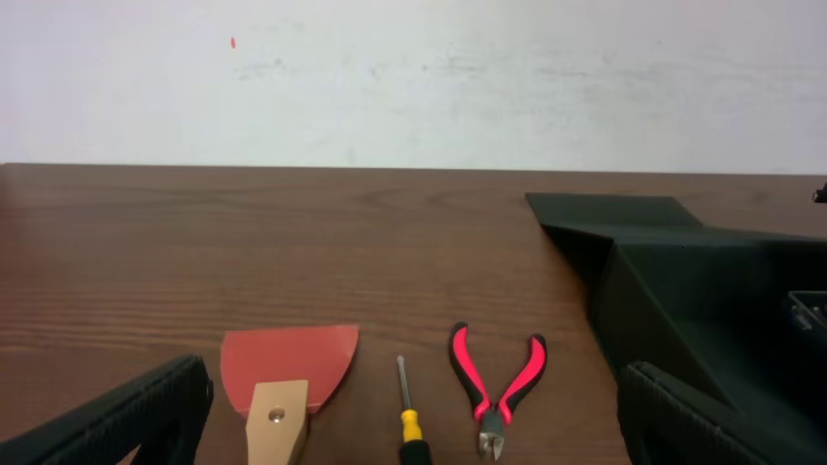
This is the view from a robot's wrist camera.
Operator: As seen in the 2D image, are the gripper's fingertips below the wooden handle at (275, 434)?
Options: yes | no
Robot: no
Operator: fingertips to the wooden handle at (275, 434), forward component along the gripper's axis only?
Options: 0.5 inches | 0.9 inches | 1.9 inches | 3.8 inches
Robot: 3.8 inches
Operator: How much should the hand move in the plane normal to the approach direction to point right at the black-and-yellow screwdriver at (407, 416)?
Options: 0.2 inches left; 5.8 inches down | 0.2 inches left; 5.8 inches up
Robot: 0.2 inches left; 5.8 inches down
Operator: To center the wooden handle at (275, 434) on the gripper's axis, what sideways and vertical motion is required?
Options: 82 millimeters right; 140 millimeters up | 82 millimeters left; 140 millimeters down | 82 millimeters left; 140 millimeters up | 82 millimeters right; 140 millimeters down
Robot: 82 millimeters left; 140 millimeters down
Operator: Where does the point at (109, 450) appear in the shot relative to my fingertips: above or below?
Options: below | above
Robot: below
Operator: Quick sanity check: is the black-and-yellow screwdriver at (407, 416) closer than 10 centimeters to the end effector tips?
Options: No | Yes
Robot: No
